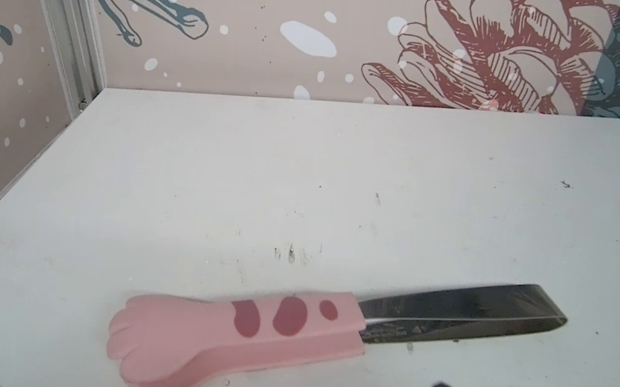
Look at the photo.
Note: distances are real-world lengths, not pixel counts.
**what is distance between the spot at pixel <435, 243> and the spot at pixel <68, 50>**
about 42.4 cm

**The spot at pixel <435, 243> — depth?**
about 30.9 cm

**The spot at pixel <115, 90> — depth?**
about 44.7 cm

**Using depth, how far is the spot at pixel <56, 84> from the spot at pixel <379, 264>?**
about 40.4 cm

